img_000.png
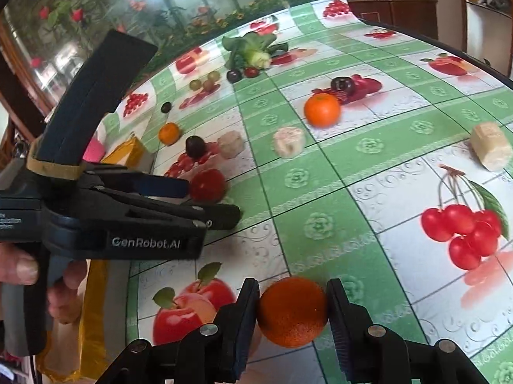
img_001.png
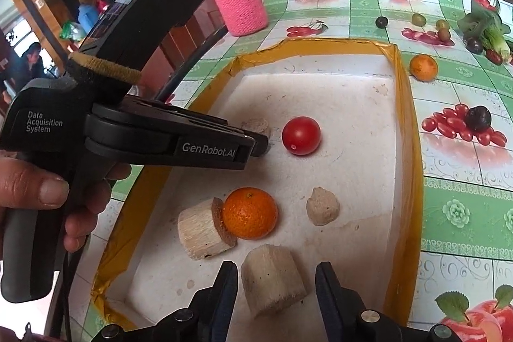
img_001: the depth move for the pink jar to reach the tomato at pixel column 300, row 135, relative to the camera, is closer
